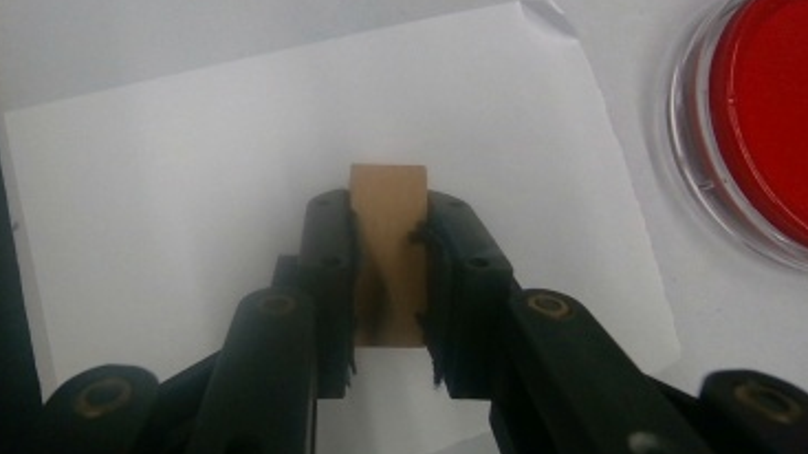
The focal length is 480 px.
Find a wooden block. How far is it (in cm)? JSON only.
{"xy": [386, 186], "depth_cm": 9.3}
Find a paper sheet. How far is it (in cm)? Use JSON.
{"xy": [175, 166], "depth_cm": 11.5}
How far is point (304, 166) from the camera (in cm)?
11.7
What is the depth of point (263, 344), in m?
0.06
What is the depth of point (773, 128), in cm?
11.5
